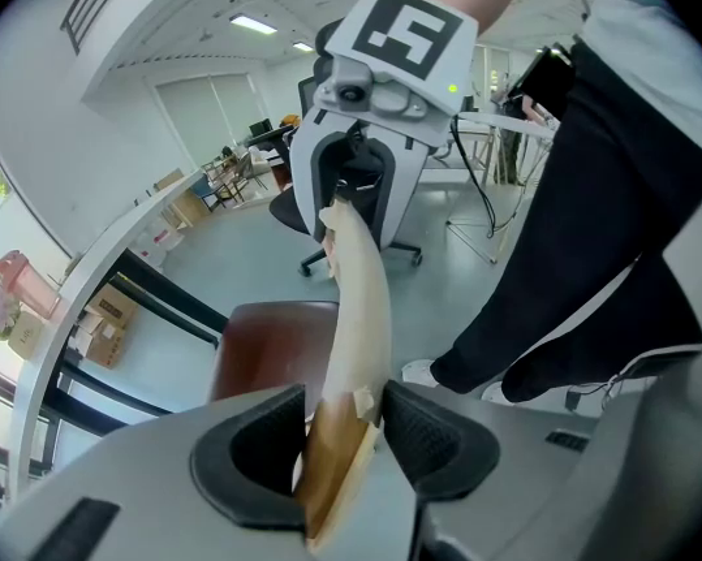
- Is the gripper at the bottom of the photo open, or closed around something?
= It is closed around something.
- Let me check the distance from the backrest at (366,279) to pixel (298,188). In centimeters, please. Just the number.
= 11
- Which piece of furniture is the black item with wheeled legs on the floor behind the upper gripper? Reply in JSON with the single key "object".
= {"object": "office chair"}
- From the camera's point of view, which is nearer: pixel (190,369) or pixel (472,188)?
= pixel (190,369)
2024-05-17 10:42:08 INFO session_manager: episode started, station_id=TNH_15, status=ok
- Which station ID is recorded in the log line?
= The station ID in the log line is TNH_15.
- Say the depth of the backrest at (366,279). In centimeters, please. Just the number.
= 10
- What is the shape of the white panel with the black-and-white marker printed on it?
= roughly square
